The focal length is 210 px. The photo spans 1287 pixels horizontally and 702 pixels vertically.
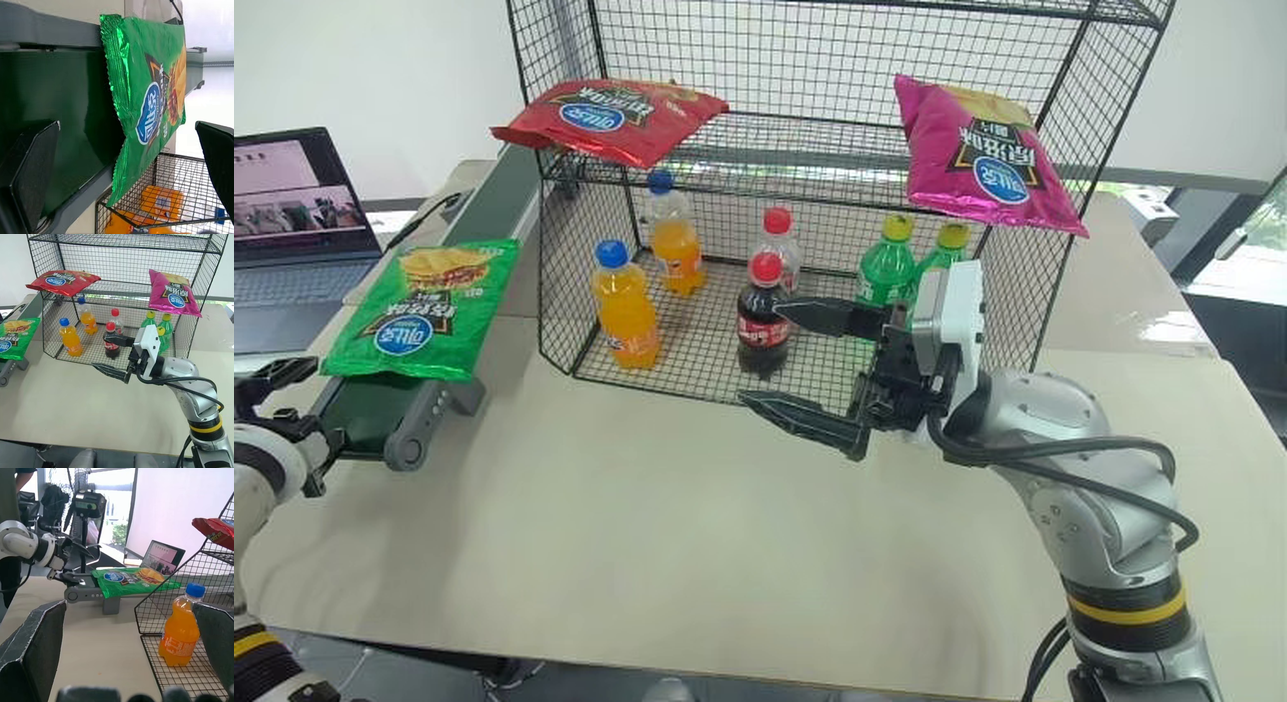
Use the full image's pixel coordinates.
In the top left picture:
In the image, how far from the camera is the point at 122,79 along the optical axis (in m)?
0.116

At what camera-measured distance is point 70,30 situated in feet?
0.314

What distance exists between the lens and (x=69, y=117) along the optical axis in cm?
10.7

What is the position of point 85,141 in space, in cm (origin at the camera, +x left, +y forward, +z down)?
(1.9, 12.0, 1.4)

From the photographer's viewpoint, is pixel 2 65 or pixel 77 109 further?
pixel 77 109

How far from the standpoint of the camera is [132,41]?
117 mm

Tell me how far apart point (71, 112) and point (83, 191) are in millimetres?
50

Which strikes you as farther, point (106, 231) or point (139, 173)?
point (106, 231)

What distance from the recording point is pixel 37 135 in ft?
0.240

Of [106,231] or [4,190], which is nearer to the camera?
[4,190]

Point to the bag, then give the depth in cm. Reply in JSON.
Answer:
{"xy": [151, 91], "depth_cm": 14.2}

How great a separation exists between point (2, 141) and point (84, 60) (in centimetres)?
5.9

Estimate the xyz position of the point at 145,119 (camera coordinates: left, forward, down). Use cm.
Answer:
(-1.9, 14.0, 0.1)

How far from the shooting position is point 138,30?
0.400ft

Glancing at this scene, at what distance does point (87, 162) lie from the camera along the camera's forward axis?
126 mm

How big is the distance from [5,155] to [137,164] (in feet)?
0.316

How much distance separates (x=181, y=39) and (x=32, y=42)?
0.568 ft

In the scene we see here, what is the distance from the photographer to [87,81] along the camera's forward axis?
0.380ft
